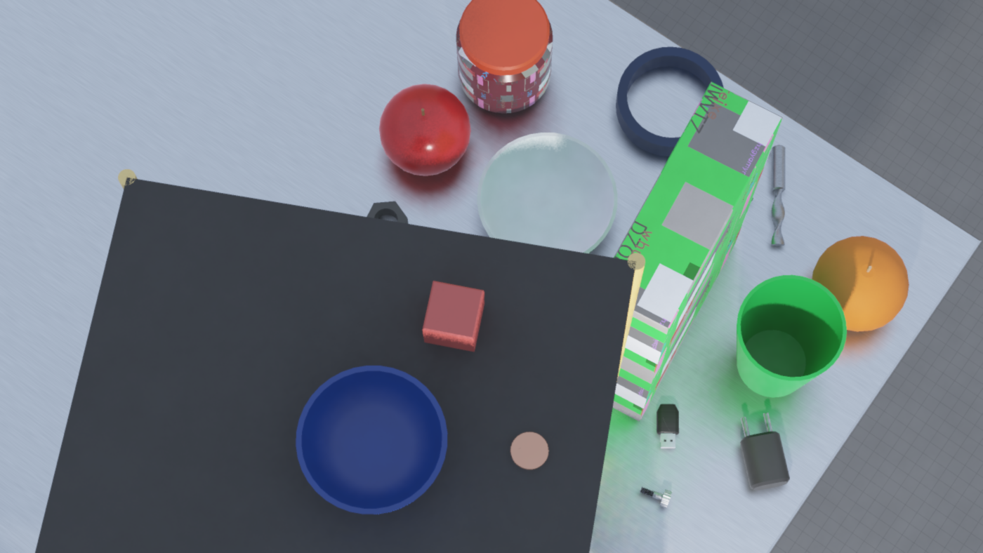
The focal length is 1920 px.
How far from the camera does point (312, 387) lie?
108.2cm

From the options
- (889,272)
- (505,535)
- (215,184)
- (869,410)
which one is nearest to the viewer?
(505,535)

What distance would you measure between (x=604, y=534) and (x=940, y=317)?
920mm

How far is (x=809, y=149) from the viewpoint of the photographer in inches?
65.61

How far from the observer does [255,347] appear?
42.87 inches

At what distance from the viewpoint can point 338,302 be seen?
1.096 metres

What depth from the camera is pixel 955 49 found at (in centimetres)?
245.5

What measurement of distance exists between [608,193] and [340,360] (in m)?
0.588

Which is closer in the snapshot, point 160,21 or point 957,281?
point 160,21

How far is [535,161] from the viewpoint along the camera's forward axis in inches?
65.10

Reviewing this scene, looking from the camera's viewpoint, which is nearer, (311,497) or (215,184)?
(311,497)

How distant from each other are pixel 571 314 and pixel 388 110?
563 millimetres

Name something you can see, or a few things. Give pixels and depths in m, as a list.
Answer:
- box (689,233): 1.336 m
- jar (504,53): 1.591 m

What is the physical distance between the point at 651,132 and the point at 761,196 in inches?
4.33

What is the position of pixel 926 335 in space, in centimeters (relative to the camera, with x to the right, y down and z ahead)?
(53.1, 7.2, 234.7)

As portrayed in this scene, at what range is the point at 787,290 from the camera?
5.050ft

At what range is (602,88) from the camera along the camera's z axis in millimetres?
1684

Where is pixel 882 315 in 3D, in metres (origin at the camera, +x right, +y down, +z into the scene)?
(0.319, 0.032, 1.567)
